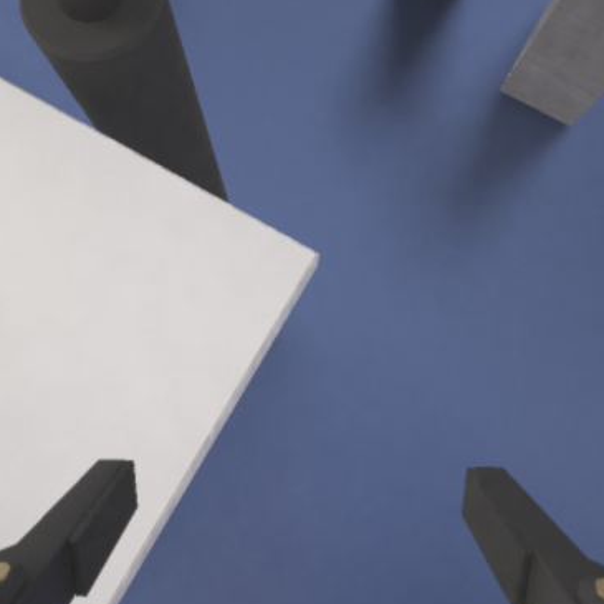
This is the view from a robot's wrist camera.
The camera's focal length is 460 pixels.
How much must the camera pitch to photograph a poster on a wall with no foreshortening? 77 deg.
